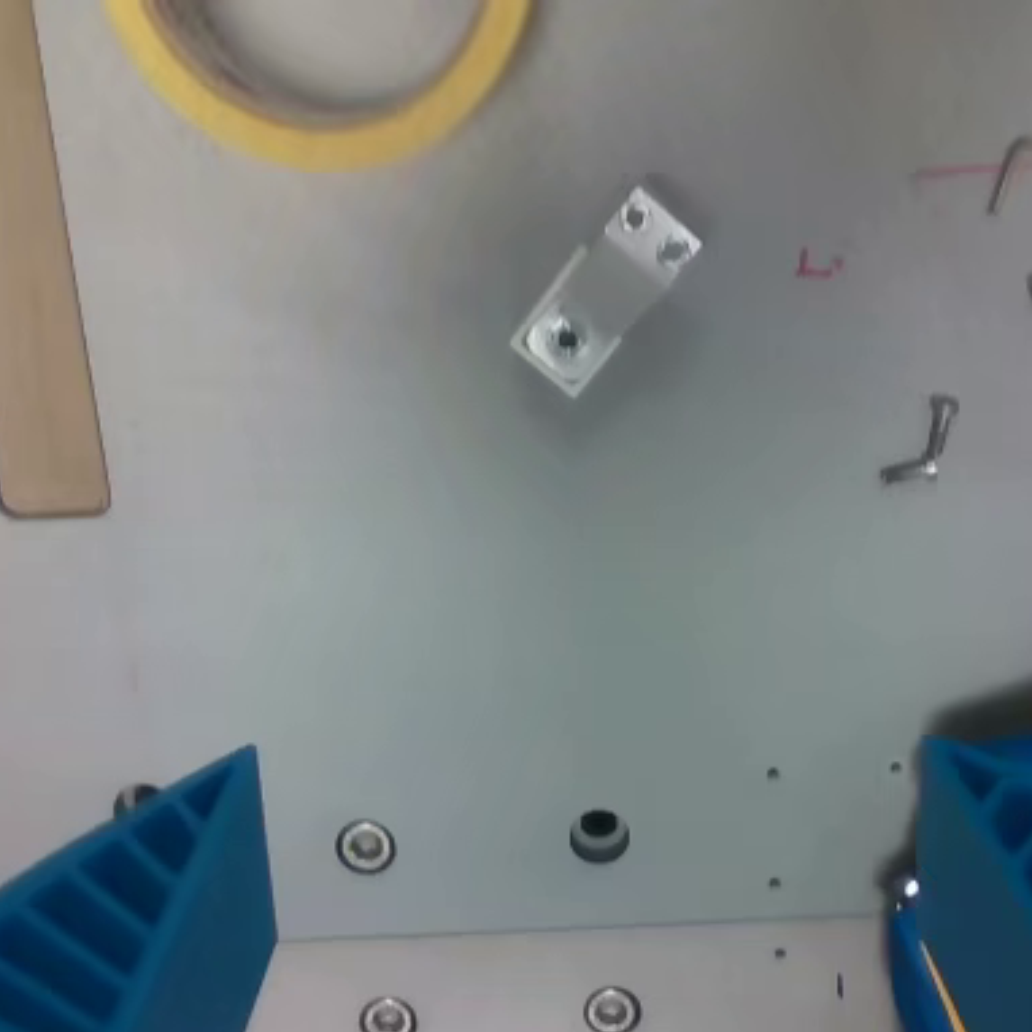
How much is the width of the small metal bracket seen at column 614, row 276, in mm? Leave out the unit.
21

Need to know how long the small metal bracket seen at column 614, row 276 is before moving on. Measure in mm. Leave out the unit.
52

